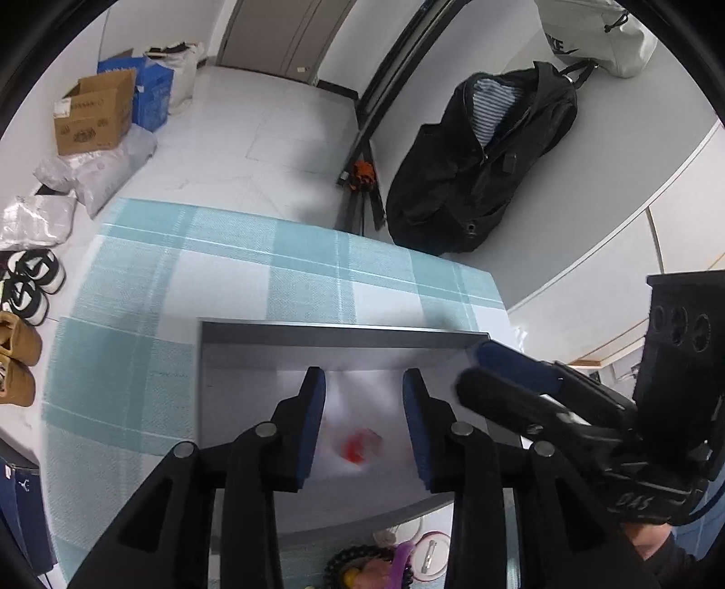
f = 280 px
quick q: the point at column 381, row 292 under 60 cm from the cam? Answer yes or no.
Yes
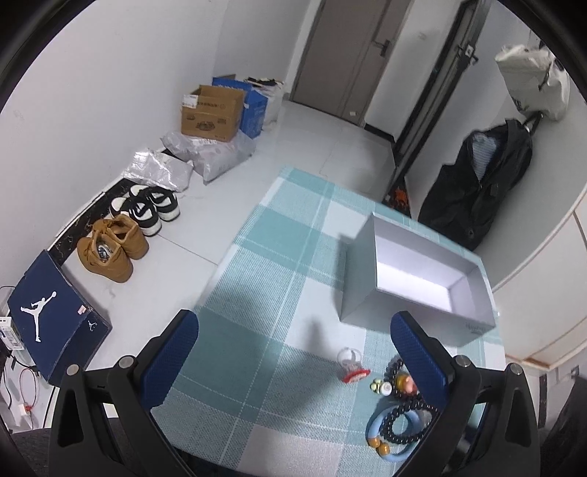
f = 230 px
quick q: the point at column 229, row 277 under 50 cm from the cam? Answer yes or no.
Yes
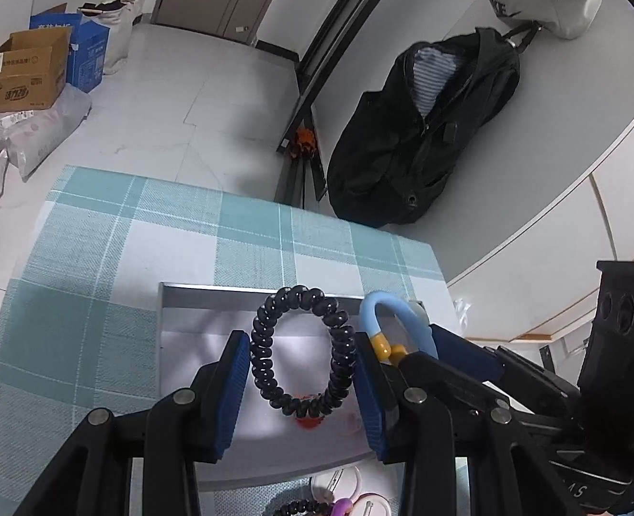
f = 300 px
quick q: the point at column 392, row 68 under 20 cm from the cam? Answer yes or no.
No
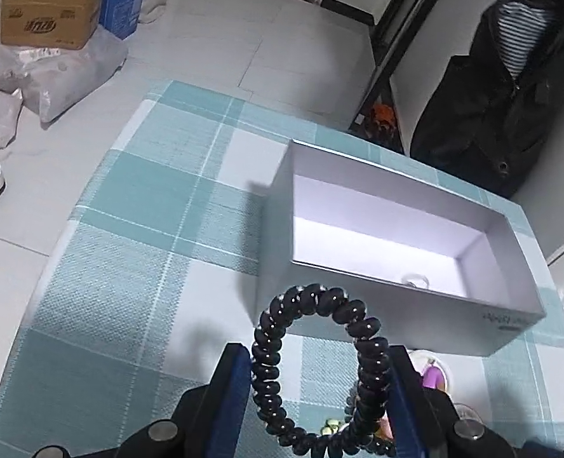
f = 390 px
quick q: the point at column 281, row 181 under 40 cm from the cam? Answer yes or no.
Yes
